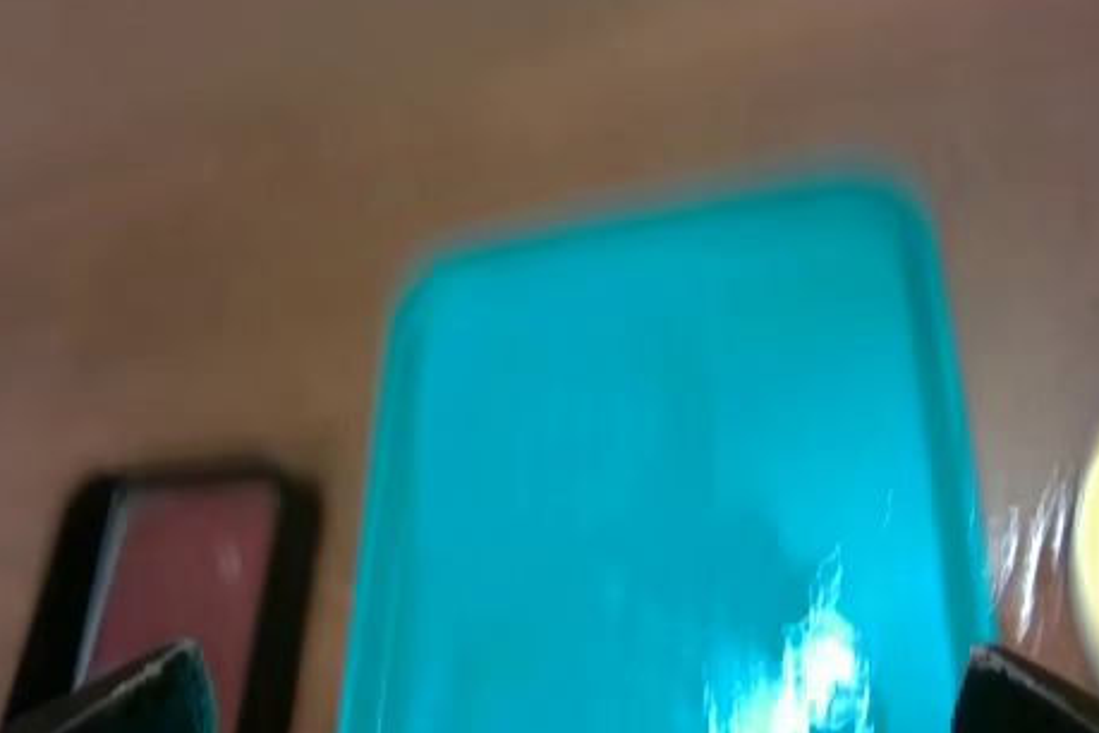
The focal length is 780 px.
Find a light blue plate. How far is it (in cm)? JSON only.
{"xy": [674, 616], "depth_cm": 36.2}
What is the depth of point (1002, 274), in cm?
36.3
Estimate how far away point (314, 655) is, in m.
0.434
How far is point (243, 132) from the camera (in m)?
0.660
